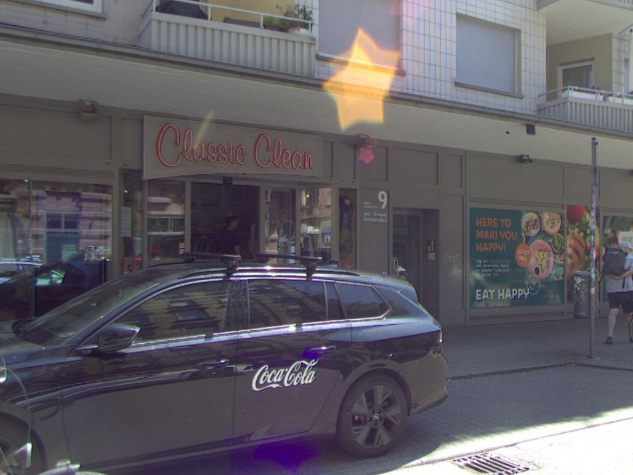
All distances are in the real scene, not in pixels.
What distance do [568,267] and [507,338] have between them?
442 centimetres

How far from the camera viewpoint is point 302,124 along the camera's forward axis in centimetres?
1028

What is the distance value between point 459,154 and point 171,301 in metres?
8.95

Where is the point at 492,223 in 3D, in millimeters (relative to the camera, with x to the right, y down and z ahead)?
(3635, -282, 12324)

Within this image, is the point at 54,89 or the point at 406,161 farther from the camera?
the point at 406,161

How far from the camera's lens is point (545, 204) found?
13.1 meters

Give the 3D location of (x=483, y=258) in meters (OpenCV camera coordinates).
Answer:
(3.42, 0.41, 12.24)

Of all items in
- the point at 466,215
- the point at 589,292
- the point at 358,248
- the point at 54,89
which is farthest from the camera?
the point at 466,215

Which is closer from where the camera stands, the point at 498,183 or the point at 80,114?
the point at 80,114

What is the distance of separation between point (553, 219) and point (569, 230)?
524 millimetres

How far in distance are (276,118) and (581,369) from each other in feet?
19.0

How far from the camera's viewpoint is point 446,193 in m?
11.8

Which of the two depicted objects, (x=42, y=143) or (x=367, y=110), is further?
(x=367, y=110)

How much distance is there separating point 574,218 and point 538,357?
20.0ft

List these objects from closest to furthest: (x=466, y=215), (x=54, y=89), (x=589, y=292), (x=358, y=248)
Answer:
1. (x=54, y=89)
2. (x=589, y=292)
3. (x=358, y=248)
4. (x=466, y=215)

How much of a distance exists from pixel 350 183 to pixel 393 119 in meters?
1.36

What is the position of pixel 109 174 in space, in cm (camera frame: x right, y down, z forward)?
(-296, -87, 882)

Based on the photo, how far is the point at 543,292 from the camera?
1303cm

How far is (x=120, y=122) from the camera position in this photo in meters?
8.91

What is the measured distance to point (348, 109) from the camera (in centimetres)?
953

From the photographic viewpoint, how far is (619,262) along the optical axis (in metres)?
10.2

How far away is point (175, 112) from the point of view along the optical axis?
364 inches

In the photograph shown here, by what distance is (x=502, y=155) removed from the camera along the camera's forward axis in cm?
1257
